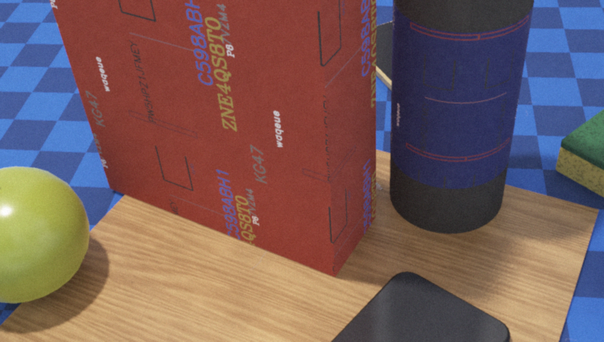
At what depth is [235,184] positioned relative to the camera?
457mm

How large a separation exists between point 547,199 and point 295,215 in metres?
0.178

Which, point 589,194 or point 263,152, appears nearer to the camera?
point 263,152

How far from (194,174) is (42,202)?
93 mm

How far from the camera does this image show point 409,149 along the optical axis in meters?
0.455

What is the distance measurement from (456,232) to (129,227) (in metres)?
0.218

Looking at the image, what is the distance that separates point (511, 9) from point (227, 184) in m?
0.194

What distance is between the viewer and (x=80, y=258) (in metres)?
0.453

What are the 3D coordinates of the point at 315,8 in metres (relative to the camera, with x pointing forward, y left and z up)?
(0.341, -0.006, 0.074)

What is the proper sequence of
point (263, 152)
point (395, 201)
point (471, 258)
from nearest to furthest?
1. point (263, 152)
2. point (471, 258)
3. point (395, 201)

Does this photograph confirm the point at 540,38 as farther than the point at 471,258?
Yes

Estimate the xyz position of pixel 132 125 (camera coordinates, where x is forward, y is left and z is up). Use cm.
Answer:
(47.4, 10.7, 2.9)

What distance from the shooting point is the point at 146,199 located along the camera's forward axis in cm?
52.2

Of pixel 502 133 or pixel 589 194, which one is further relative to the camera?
pixel 589 194

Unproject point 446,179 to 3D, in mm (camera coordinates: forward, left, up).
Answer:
(455, -88, -5)

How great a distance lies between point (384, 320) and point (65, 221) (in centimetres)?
19.3

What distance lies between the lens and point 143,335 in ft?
1.448

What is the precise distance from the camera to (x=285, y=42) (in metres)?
0.363

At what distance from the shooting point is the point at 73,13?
434 mm

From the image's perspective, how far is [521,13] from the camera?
0.390 meters

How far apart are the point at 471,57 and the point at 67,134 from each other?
1.120ft

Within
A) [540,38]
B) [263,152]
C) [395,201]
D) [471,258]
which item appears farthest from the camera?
[540,38]

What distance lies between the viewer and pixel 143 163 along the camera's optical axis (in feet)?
1.624
